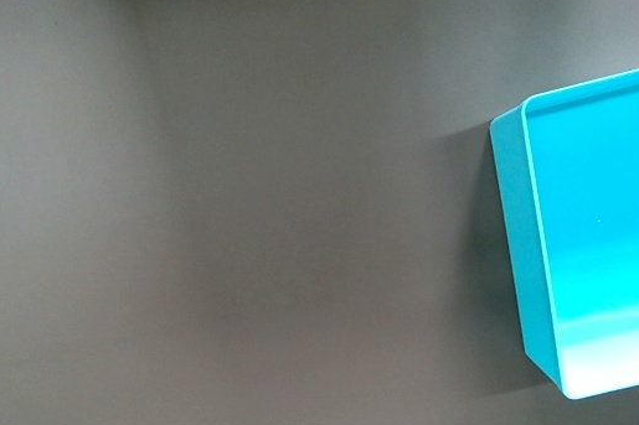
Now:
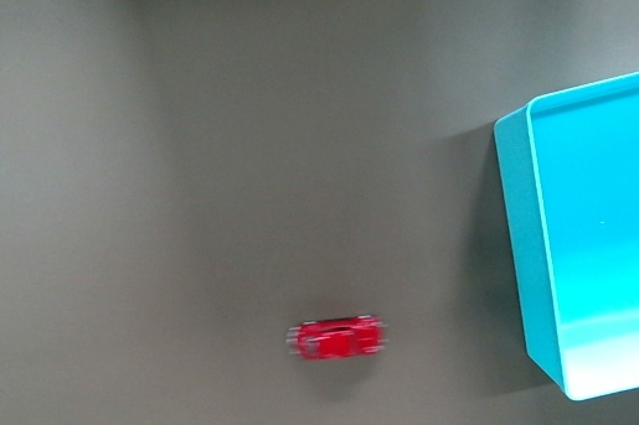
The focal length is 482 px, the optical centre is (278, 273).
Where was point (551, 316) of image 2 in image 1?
[548, 315]
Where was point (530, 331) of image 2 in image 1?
[527, 330]
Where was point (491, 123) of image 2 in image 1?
[487, 122]
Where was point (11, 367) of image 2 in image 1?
[10, 368]
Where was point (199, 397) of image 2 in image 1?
[197, 397]
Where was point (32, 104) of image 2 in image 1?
[29, 106]
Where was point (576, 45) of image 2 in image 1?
[571, 43]
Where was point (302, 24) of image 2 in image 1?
[297, 24]
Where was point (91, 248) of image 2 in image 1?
[88, 249]
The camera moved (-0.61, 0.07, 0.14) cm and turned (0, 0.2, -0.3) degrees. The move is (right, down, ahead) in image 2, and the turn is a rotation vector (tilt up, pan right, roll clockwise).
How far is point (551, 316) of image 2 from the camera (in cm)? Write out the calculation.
In image 1: (548, 315)
Lens distortion: small
Without the rotation = (548, 315) rotated by (0, -0.2, 0.3) degrees = (546, 316)
Shift in x = 546 - 551 = -5 px, too small to triangulate
Estimated depth ≈ 50.6 cm
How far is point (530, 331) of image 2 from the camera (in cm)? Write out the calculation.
In image 1: (527, 330)
Lens distortion: small
Without the rotation = (527, 330) rotated by (0, -0.2, 0.3) degrees = (525, 331)
Shift in x = 525 - 530 = -5 px, too small to triangulate
Estimated depth ≈ 57.6 cm
